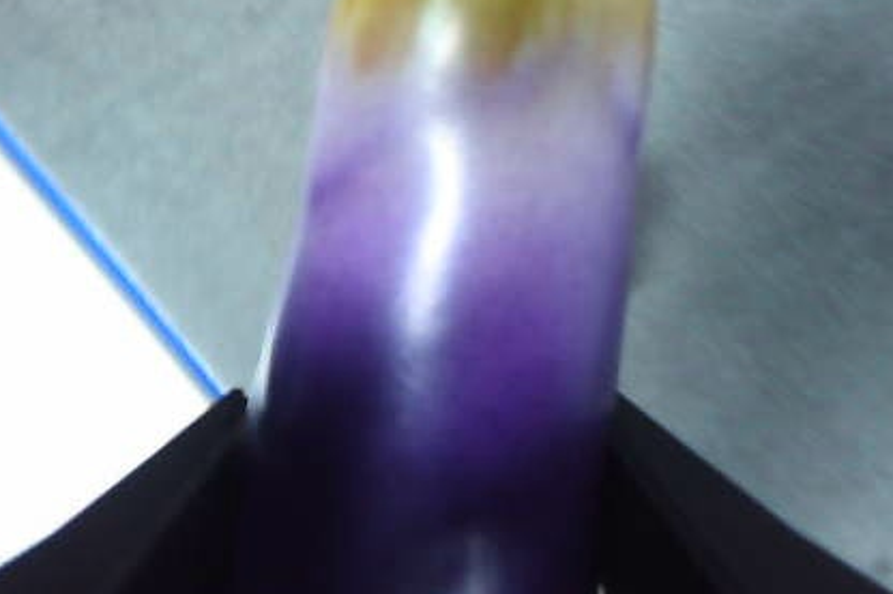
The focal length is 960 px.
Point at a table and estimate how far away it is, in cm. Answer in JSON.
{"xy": [846, 104], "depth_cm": 29.6}
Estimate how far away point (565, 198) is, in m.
0.092
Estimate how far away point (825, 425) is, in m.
0.303
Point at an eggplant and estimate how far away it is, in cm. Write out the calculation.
Pixel: (460, 320)
Edges: (309, 179), (633, 212)
Size in pixels = sqrt((633 - 309)^2 + (212 - 179)^2) = 326 px
Physical size: about 3.3 cm
Depth = focal length * physical size / size in pixels = 960 * 3.3 / 326 = 9.7 cm
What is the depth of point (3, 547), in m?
0.298
